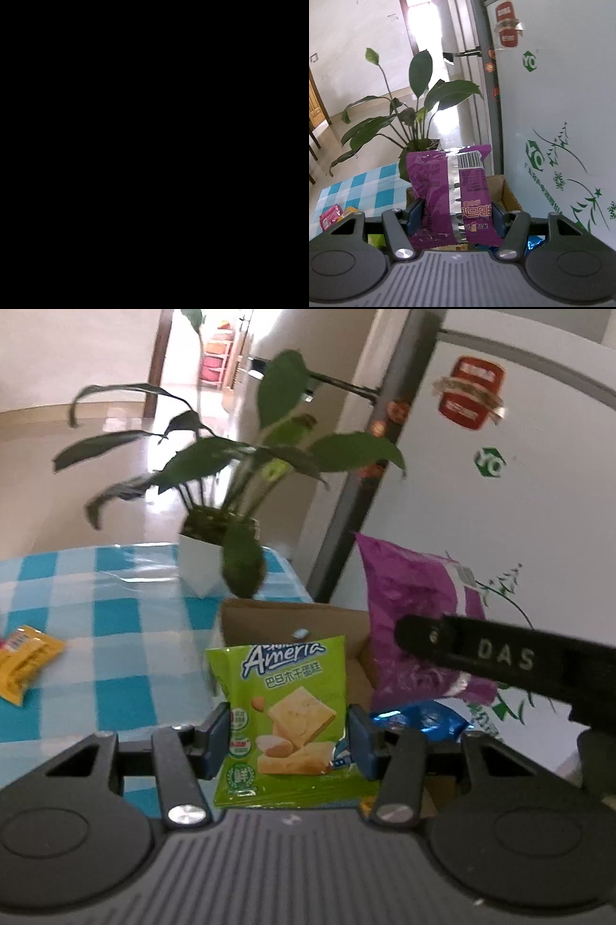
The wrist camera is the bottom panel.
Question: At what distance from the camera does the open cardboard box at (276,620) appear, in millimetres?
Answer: Measured from the camera, the open cardboard box at (276,620) is 338mm away.

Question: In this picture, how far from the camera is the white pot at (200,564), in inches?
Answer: The white pot at (200,564) lies at roughly 15.1in from the camera.

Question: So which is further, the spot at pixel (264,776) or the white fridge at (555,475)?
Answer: Of the spot at pixel (264,776) and the white fridge at (555,475), the camera is farther from the white fridge at (555,475).

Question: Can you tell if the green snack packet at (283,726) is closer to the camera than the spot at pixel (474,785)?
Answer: no

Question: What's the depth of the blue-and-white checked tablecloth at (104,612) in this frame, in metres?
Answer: Along the camera's viewing axis, the blue-and-white checked tablecloth at (104,612) is 0.348m out.

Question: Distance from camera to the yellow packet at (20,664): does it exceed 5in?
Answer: yes

